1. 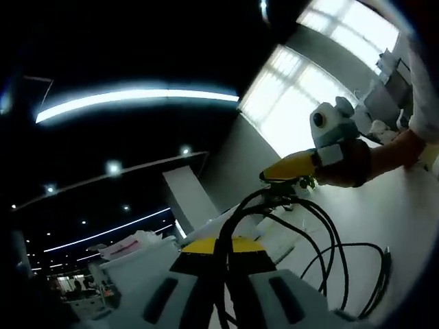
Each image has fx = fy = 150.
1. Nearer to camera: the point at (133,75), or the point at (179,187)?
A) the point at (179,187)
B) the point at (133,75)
B)
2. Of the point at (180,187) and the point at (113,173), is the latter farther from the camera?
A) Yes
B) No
B)
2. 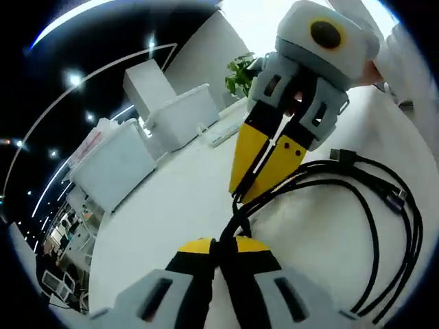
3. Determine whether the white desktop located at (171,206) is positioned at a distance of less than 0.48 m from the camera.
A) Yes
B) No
A)
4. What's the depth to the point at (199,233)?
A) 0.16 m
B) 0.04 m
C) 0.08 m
A)
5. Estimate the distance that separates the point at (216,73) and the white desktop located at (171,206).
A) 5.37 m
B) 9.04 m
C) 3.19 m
C)
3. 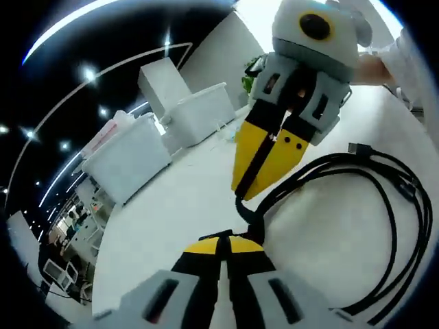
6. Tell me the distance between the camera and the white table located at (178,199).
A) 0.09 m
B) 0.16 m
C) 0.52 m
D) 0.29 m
D)
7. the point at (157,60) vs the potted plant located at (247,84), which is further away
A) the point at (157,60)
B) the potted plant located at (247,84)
A)
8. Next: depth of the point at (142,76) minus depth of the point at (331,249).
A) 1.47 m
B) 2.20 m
B)
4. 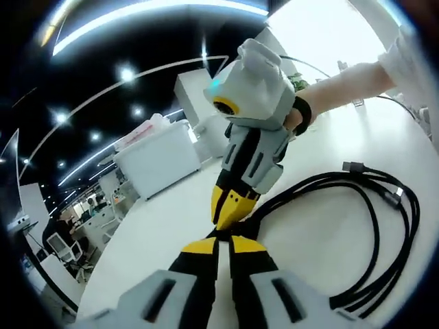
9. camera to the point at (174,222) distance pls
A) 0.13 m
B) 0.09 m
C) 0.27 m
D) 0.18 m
C)
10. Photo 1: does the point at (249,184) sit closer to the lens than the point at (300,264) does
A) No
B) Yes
A)
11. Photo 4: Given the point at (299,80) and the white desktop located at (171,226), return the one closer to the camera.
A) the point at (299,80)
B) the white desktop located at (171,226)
B)
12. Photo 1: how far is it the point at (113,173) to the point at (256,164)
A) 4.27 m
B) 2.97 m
B)
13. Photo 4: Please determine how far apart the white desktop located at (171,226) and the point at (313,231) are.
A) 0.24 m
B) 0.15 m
A)
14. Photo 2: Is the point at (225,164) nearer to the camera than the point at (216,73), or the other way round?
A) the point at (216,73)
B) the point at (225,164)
B)
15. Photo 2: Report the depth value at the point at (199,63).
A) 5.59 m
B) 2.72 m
B)
